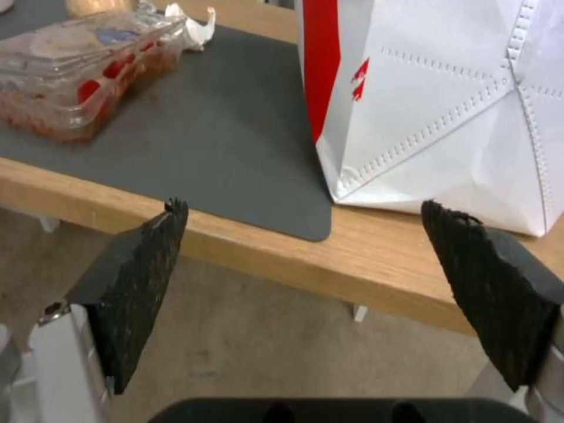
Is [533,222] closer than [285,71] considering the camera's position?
Yes

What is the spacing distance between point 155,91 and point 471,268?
0.32 metres

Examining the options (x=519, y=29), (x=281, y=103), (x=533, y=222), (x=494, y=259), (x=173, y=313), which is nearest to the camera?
(x=494, y=259)

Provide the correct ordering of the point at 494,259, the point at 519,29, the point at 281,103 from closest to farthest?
the point at 494,259, the point at 519,29, the point at 281,103

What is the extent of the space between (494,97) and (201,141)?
0.774ft

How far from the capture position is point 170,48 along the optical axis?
0.35 metres

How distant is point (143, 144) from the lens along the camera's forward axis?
0.26 m

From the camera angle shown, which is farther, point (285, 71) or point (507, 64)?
point (285, 71)

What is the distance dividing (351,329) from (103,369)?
1.10 meters

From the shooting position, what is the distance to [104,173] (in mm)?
224

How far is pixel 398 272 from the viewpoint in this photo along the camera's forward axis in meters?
0.21

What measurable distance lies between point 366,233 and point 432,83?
94 millimetres

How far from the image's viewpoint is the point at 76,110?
217 mm

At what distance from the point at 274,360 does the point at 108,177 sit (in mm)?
839

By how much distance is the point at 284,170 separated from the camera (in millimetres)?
262

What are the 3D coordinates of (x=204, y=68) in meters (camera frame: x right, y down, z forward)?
(-0.103, -0.144, 0.381)

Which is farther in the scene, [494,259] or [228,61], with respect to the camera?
[228,61]

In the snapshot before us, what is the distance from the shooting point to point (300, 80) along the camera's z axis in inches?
15.99

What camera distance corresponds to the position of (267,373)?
3.031ft

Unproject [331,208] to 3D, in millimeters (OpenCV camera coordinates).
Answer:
(41, -2, 239)

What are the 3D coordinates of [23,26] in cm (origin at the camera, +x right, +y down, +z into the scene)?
(-33.5, -18.1, 37.0)

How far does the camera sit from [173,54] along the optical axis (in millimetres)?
357

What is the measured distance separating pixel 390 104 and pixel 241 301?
37.48 inches
